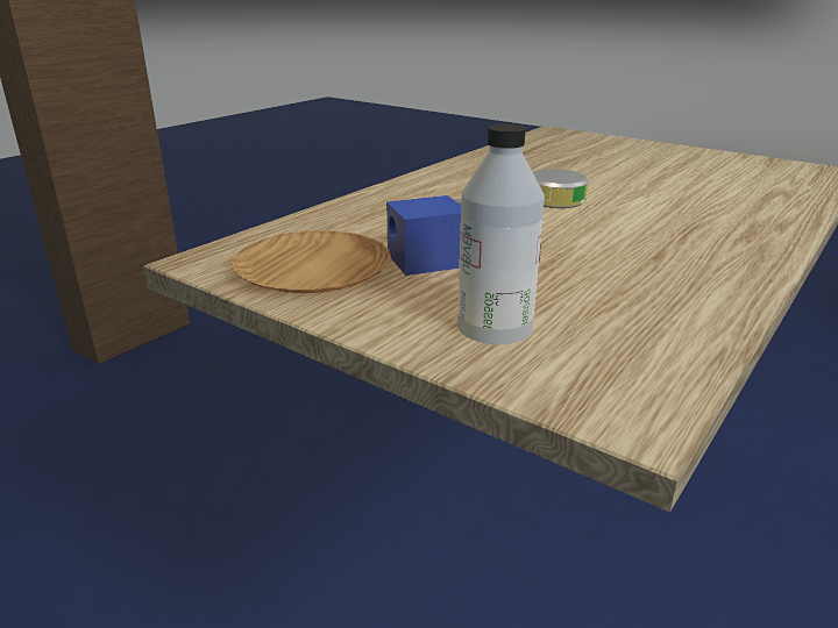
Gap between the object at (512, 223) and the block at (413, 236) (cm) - 10.2 centimetres
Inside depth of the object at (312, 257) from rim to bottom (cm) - 1.1 centimetres
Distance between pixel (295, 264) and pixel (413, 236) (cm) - 13.8 centimetres
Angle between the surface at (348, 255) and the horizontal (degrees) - 0 deg
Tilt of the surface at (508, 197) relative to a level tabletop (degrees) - 59 deg
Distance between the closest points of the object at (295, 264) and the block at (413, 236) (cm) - 0.5 centimetres
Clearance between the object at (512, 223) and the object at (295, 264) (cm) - 10.9 centimetres
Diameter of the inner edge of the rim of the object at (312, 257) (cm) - 16.3 centimetres
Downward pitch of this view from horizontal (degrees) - 27 deg
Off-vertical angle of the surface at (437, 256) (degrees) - 0 deg
